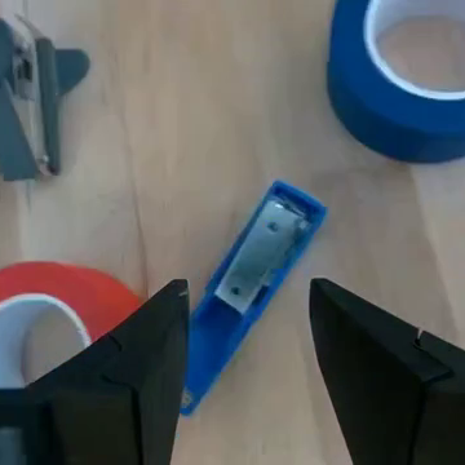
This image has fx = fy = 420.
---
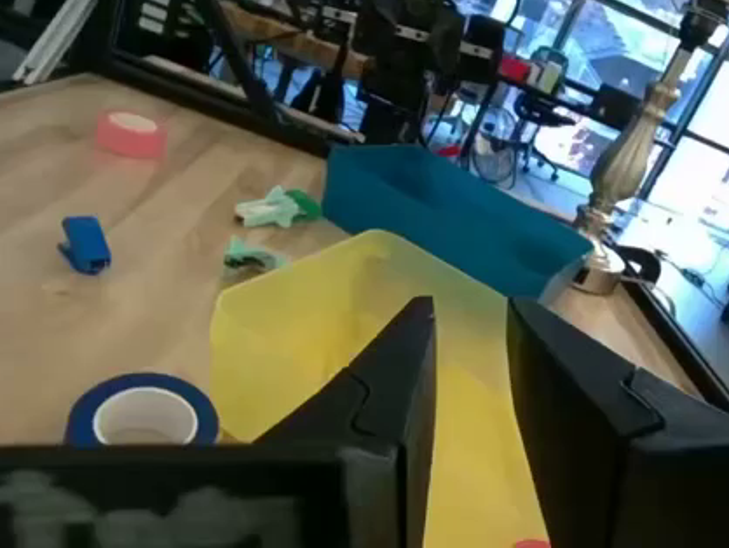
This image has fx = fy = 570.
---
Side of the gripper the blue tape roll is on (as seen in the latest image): left
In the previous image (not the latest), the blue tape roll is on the right.
